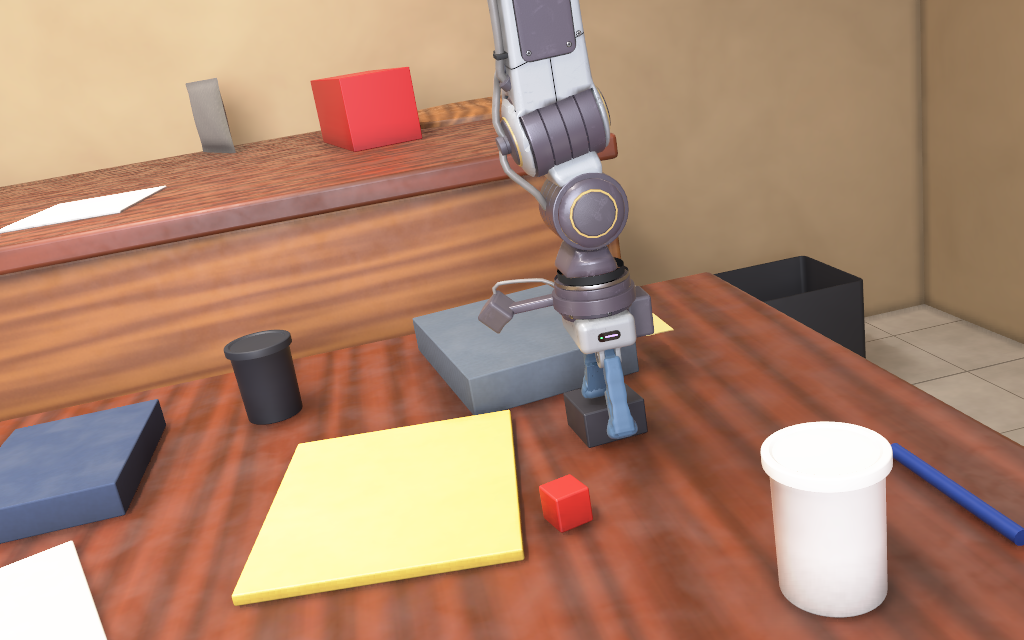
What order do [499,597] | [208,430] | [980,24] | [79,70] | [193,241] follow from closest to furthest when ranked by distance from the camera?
1. [499,597]
2. [208,430]
3. [193,241]
4. [79,70]
5. [980,24]

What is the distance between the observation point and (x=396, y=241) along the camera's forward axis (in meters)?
1.363

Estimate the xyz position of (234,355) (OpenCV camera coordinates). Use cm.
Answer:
(-30.2, 3.9, 96.1)

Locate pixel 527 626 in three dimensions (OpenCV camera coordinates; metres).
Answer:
(0.010, 0.202, 0.583)

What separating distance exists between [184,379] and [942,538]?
1.101 meters

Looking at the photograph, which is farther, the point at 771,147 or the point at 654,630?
the point at 771,147

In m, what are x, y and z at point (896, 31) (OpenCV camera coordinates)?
(1.209, -0.907, 2.777)

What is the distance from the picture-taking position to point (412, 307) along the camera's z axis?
1397mm

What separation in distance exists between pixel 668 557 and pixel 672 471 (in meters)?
0.125

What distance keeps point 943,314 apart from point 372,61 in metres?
2.022

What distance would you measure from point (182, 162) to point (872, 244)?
2.177 meters

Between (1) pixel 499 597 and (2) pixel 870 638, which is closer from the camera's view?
(2) pixel 870 638

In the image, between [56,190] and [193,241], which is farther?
[56,190]

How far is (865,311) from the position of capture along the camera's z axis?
3.033 m

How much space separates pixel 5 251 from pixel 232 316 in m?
0.318

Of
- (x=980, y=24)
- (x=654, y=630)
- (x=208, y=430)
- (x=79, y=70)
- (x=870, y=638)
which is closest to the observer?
(x=870, y=638)

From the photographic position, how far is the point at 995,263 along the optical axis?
2677 millimetres

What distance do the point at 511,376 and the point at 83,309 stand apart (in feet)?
2.440

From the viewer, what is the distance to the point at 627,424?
0.728 m

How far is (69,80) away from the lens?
2.365 m

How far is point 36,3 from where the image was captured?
7.548 feet

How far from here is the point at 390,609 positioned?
625mm

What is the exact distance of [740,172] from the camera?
9.205ft
